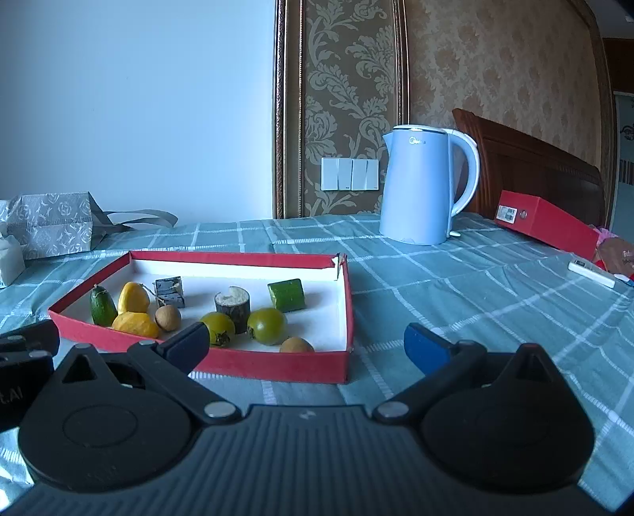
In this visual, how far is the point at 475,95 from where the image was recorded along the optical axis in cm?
89.8

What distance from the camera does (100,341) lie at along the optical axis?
8.77 inches

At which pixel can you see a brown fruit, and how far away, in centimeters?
[296, 345], 22.3 centimeters

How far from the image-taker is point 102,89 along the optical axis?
0.58m

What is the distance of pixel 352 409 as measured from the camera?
0.185ft

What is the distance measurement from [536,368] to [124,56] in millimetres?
956

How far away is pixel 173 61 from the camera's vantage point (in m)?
0.61

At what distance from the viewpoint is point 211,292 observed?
1.151 feet

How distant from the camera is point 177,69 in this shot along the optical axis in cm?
62.5

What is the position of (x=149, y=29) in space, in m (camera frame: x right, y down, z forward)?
(-0.432, -0.616, 0.556)

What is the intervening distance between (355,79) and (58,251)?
0.84m

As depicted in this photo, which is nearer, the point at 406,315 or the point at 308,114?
the point at 406,315

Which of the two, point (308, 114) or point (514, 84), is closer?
point (308, 114)

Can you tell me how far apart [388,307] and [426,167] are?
1.056ft

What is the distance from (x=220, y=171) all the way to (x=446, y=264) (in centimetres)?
59.7

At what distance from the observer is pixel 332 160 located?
769 mm

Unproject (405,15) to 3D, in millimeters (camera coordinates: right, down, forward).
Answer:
(317, -754, 676)

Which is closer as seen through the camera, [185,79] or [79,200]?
[79,200]
